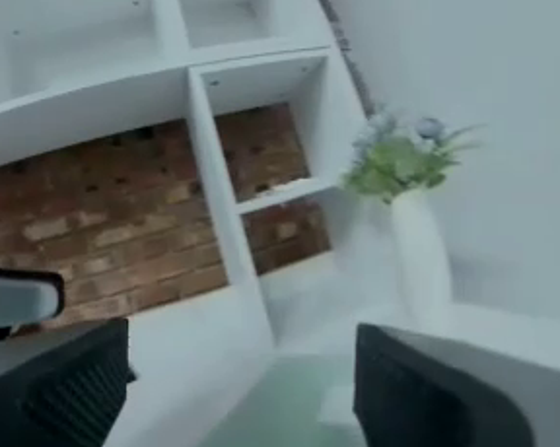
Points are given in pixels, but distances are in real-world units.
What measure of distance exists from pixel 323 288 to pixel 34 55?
958 millimetres

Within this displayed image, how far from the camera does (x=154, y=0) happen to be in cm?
50.6

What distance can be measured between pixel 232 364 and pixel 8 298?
422 mm

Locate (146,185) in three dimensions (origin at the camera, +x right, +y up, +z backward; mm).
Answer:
(-330, 90, -677)

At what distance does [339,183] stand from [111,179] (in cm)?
53.8

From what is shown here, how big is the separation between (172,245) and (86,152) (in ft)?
1.069

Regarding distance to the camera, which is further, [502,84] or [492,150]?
[492,150]

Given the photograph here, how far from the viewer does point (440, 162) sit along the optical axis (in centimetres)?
38.8

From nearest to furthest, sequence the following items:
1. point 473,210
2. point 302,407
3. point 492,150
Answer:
point 302,407 < point 492,150 < point 473,210

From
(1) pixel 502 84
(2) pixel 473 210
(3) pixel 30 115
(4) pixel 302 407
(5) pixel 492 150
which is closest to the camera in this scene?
(4) pixel 302 407

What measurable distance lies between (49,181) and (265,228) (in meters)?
0.575

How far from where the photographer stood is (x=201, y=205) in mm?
724

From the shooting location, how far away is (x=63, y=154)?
60.2 cm

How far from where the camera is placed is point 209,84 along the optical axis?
1.572 ft

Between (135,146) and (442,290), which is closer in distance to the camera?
(442,290)

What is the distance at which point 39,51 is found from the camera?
51.6cm

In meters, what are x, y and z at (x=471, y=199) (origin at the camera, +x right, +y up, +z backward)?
(0.443, 0.046, -0.633)

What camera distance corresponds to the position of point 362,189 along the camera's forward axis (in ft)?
1.483

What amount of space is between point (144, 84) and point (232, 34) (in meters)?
0.396

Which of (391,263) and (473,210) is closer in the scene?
(391,263)

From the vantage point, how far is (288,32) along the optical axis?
606 millimetres

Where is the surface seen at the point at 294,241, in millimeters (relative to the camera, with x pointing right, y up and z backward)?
(40, -51, -813)

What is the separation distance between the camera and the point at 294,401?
304 millimetres
